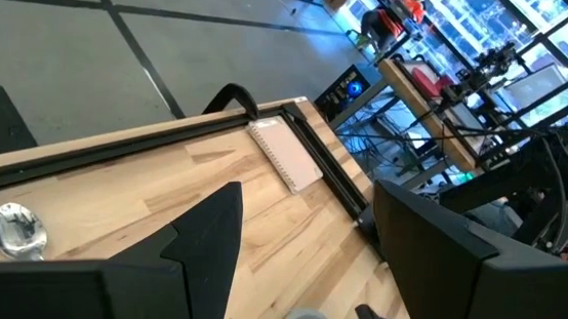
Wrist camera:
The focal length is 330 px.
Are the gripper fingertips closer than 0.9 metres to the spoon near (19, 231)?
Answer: Yes.
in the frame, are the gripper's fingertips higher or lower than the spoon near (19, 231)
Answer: Higher.
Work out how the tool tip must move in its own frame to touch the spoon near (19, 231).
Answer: 0.280 metres to the left, 0.154 metres down, 0.192 metres forward.
